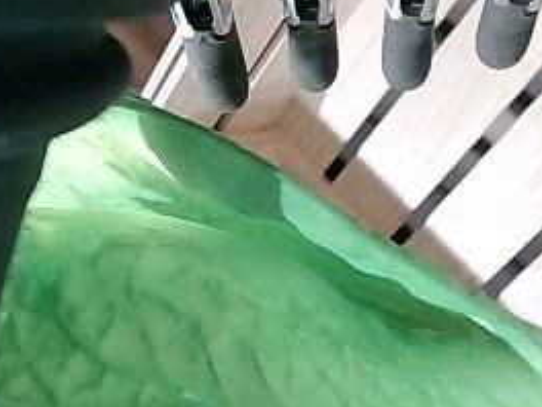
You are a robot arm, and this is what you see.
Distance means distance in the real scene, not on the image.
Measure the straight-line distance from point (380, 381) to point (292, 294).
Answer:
Roughly 0.9 inches
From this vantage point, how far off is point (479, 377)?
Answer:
Roughly 4.5 inches
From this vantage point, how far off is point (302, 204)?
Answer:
Roughly 5.0 inches
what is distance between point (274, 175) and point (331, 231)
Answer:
Roughly 0.6 inches
